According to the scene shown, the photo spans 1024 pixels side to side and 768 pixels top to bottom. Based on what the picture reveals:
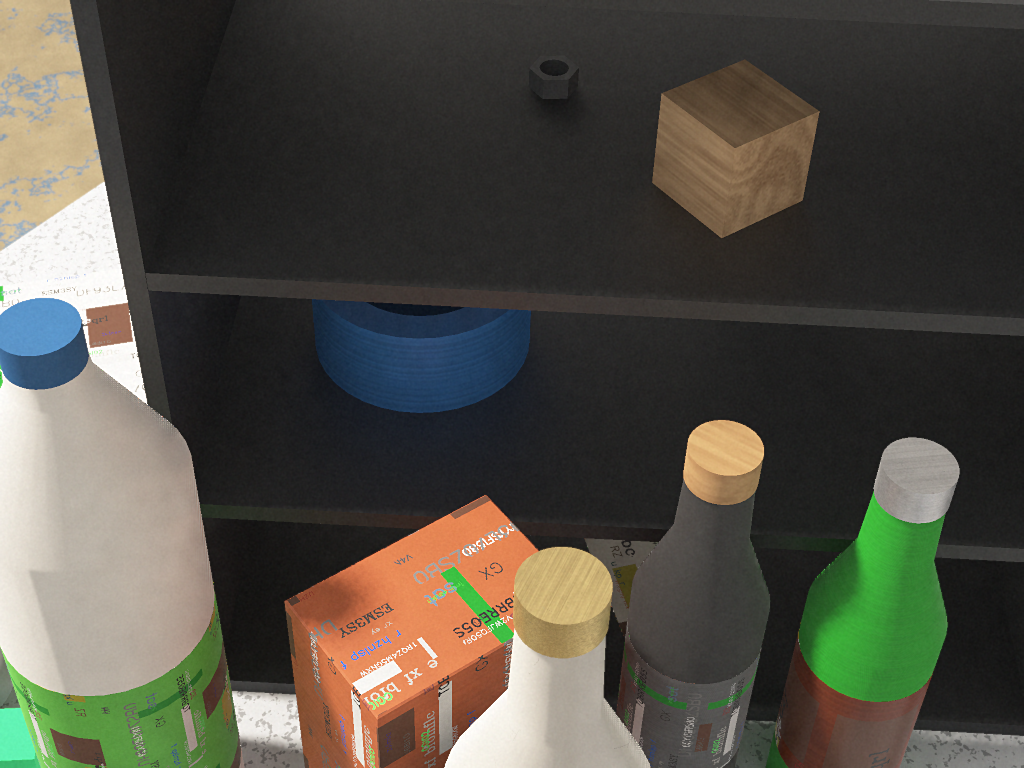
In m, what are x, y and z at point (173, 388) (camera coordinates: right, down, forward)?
(-0.143, 0.002, 0.677)

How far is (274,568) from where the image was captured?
0.86 m

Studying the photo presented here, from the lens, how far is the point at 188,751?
0.68 m

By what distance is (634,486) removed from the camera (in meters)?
0.73

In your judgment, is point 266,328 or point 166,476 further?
point 266,328

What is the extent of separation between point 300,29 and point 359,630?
0.29 metres

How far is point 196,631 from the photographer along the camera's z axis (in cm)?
64.1

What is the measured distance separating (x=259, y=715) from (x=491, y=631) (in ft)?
0.75

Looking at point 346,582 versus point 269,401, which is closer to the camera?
point 346,582

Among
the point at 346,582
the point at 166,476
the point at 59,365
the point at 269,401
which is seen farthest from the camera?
the point at 269,401

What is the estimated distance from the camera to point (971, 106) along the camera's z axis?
71.5 centimetres

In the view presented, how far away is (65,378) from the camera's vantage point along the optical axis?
55.1 cm

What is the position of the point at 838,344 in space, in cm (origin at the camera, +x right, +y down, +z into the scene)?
(16.3, -2.0, 79.9)

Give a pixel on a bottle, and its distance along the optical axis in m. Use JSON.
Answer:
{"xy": [699, 611], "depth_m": 0.662}

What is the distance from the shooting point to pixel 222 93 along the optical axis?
2.323 ft

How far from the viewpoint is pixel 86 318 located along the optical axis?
2.981ft

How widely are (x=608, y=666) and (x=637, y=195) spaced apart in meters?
0.27

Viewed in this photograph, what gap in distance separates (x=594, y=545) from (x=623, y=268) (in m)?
0.28
